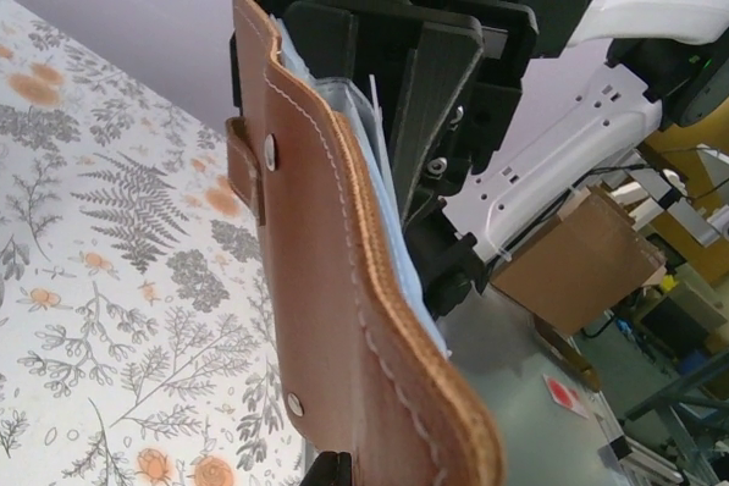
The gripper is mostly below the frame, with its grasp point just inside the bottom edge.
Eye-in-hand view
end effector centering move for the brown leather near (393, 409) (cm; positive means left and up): [-0.2, +3.3]
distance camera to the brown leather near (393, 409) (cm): 6.2
